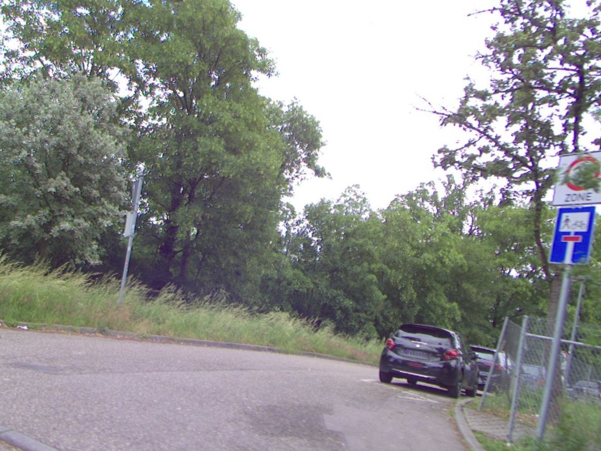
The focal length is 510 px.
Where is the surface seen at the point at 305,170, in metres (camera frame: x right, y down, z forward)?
(0.36, -5.25, 52.73)

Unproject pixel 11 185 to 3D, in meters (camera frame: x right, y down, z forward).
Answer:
(-8.12, -1.13, 13.67)

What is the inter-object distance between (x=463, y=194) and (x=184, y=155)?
2233 inches

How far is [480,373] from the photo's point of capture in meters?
13.7

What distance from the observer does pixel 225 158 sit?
18.0 meters

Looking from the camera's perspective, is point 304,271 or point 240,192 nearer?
point 240,192

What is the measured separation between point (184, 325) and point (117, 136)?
7.00 metres

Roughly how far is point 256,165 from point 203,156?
1.91m

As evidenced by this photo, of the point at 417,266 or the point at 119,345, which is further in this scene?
the point at 417,266

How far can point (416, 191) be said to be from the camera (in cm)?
7028

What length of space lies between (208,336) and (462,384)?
594 cm

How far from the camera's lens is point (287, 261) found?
1305 inches

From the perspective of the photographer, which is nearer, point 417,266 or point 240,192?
point 240,192

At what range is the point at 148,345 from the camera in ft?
32.7

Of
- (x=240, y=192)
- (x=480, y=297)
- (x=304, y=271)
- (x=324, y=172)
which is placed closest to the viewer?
(x=240, y=192)

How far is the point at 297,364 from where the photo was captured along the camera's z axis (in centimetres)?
1223

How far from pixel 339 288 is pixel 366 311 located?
2.77 metres

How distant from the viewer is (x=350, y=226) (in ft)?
126

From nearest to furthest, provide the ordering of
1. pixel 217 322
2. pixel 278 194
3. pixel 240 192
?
pixel 217 322, pixel 240 192, pixel 278 194

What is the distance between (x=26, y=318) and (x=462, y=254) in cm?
3832

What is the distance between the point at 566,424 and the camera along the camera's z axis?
9.03 m

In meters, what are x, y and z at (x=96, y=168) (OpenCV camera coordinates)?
(-6.15, -1.68, 14.99)

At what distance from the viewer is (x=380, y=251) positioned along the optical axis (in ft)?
130
